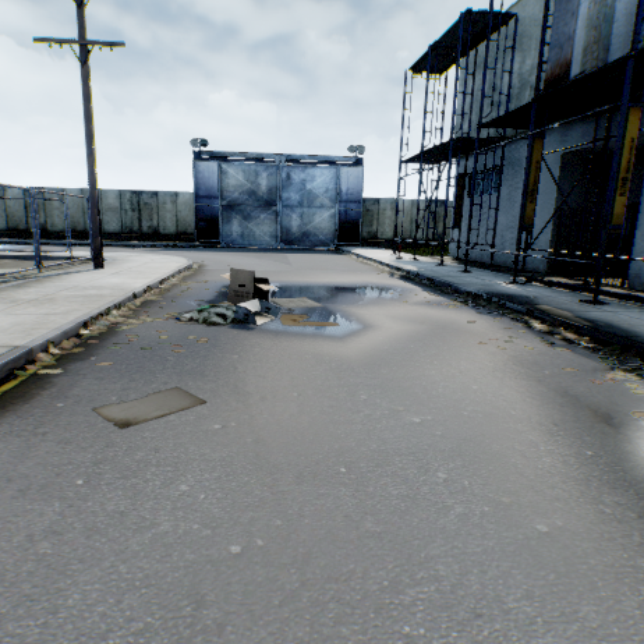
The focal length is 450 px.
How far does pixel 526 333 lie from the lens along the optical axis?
738cm

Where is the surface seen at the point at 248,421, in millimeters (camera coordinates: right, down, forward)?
(-625, 838, 3767)

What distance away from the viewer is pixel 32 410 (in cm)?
380

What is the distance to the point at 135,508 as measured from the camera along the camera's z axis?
8.46ft

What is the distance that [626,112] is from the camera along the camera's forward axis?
8601 millimetres

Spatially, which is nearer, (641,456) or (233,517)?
(233,517)

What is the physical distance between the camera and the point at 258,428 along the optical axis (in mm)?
3648

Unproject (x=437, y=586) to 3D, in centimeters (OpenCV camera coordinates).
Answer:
(54, 124, 214)

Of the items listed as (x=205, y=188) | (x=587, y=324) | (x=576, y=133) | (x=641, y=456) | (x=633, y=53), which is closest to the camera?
(x=641, y=456)

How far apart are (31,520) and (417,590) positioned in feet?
6.83

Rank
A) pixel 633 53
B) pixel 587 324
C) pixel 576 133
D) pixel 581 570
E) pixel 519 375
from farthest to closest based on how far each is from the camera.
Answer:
1. pixel 576 133
2. pixel 633 53
3. pixel 587 324
4. pixel 519 375
5. pixel 581 570

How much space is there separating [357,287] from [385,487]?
31.1 ft

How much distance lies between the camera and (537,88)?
1128 centimetres

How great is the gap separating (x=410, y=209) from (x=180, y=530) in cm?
3195

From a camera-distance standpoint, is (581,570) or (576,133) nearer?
(581,570)

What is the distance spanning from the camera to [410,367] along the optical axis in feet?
17.8

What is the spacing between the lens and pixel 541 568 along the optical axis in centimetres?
229

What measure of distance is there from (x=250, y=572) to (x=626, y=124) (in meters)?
10.2

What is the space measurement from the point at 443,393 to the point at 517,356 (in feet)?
6.66

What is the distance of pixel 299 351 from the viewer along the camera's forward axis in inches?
231

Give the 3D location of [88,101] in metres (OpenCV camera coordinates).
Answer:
(-6.44, -6.10, 11.94)

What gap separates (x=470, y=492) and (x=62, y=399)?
3.57m

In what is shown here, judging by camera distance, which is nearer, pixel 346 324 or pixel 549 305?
pixel 346 324
